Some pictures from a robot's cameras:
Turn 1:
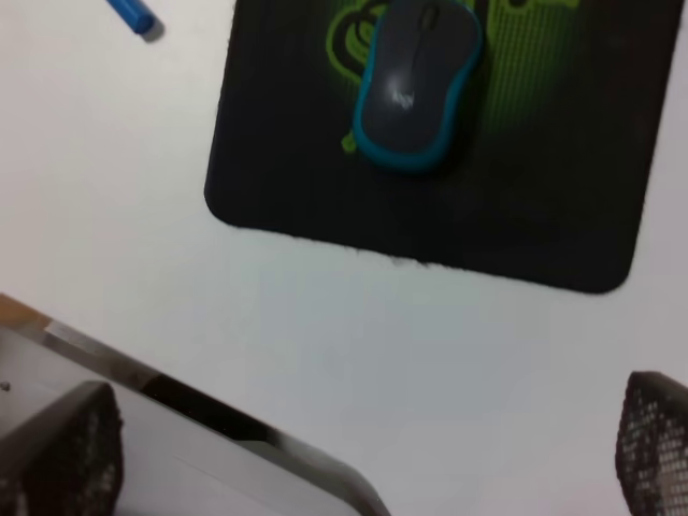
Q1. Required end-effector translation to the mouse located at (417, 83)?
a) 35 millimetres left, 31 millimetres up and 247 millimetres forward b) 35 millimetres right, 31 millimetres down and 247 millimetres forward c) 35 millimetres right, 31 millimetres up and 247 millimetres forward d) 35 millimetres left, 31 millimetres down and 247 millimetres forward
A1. c

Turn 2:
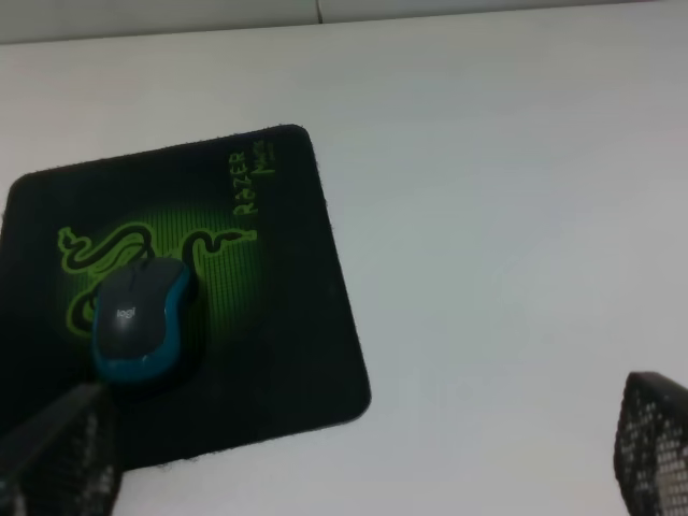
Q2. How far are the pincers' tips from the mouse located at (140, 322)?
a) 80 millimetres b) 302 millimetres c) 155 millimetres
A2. b

